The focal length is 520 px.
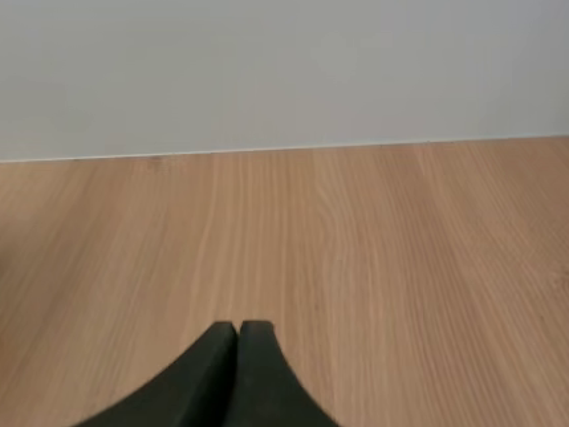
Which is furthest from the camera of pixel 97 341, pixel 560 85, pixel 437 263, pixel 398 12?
pixel 560 85

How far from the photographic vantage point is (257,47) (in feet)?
1.246

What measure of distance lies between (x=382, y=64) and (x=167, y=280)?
0.737ft

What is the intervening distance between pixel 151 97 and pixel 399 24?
197mm

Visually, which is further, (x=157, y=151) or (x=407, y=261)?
(x=157, y=151)

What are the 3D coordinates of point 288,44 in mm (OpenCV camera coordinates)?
(3, -126, 378)

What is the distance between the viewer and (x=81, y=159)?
0.437m

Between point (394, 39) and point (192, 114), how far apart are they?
0.167 metres

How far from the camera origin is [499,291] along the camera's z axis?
11.46 inches

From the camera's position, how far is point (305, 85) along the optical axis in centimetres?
39.8

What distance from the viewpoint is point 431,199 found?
1.196ft

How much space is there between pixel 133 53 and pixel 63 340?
21.3cm

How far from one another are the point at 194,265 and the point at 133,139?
0.155m

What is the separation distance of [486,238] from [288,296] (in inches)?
5.32

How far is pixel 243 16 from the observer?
0.366m

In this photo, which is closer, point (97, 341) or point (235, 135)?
point (97, 341)

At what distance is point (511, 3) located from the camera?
0.361 meters

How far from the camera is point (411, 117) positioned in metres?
0.415

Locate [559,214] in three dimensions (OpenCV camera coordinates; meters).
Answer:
(0.187, 0.000, 0.343)

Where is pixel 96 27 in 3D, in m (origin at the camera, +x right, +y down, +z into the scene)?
(-0.136, -0.135, 0.370)

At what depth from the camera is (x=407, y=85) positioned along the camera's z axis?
398 mm

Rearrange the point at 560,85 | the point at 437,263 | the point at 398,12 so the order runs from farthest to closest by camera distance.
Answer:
the point at 560,85 → the point at 398,12 → the point at 437,263

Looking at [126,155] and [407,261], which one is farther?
[126,155]
